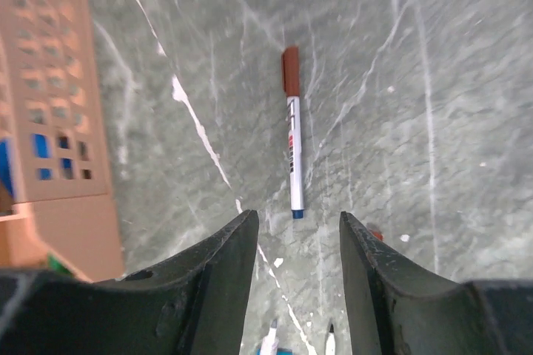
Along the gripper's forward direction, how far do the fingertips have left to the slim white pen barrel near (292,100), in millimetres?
About 136 millimetres along the axis.
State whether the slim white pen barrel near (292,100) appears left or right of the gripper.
I'm going with left.
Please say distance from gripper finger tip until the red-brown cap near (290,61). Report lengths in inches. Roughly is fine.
Close to 6 inches.
